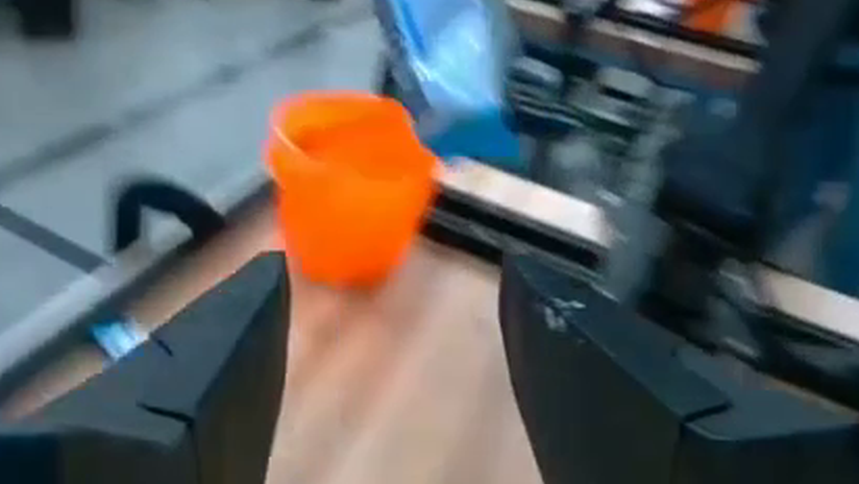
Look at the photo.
[request] what is distance of the orange bucket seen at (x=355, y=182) to the camera
Use cm.
[reply] approx. 50.1 cm
[request] So if I just push forward from here, do I pass within 5 cm of the orange bucket? (yes/no)
[reply] no
